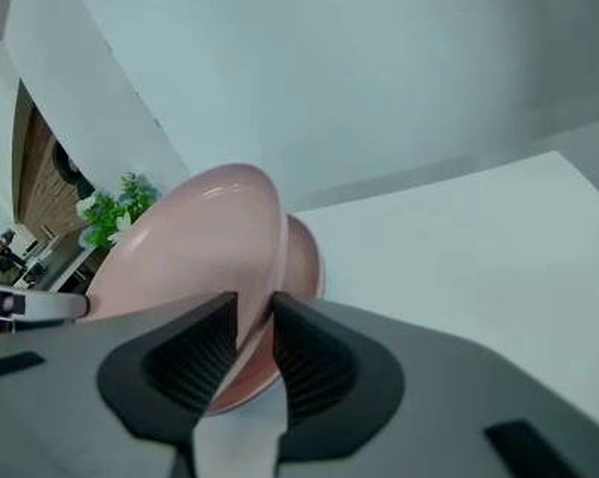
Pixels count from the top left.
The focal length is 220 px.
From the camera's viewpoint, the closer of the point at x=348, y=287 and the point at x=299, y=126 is the point at x=348, y=287.
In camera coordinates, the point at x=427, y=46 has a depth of 272 mm.
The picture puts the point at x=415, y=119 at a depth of 372 mm.
